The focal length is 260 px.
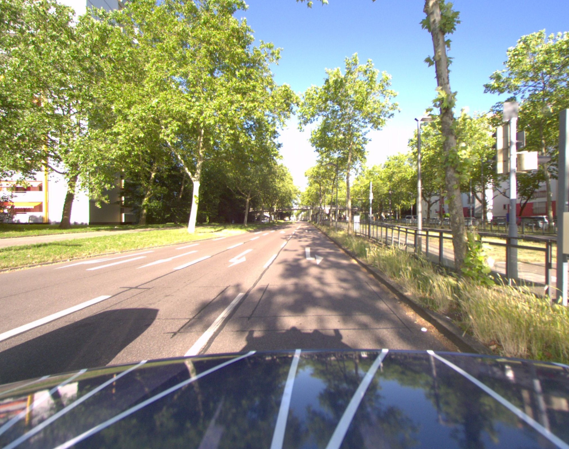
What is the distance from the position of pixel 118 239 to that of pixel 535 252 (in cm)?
1900

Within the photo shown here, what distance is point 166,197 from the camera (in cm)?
3983

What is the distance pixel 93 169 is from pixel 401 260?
58.7 ft

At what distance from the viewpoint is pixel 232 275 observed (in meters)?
8.06

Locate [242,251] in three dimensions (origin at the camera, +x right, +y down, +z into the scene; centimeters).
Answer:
(-227, 144, 1403)

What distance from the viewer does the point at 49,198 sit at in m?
36.3

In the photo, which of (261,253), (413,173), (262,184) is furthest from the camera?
(262,184)

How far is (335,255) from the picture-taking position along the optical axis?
36.7 ft

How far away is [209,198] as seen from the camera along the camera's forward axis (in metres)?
46.8

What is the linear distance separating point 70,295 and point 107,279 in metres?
1.61

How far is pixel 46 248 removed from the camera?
41.3ft

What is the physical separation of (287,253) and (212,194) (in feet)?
122

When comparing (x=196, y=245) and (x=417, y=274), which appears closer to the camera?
(x=417, y=274)

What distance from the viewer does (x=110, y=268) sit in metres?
9.96

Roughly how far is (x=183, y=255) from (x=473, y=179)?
12.3 metres

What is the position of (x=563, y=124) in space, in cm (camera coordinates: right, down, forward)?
(355, -127, 306)

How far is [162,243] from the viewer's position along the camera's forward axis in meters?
17.3

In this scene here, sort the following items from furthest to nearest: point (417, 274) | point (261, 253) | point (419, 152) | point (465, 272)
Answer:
point (261, 253)
point (419, 152)
point (417, 274)
point (465, 272)

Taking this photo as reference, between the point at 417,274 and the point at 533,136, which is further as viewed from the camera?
the point at 533,136

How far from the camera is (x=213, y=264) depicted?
10.2 metres

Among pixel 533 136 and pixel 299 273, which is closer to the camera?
pixel 299 273

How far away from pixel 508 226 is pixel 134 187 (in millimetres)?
43552

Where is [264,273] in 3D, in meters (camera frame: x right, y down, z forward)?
(-0.62, 1.53, 8.19)
